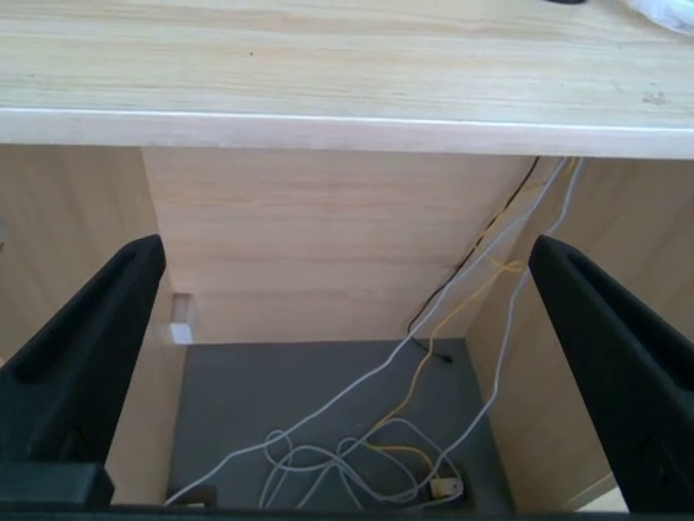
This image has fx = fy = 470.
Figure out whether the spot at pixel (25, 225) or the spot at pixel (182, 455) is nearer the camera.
It's the spot at pixel (25, 225).
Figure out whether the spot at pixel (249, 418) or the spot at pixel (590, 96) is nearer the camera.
It's the spot at pixel (590, 96).
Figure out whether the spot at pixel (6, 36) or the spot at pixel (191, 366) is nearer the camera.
It's the spot at pixel (6, 36).
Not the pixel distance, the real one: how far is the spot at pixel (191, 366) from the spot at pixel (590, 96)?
About 114.8 centimetres.
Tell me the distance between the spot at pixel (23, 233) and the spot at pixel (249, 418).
Straight line: 85.0 centimetres.
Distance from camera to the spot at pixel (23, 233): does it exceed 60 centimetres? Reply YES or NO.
NO.
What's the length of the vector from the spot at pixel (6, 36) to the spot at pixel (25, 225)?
I get 21.9 centimetres.
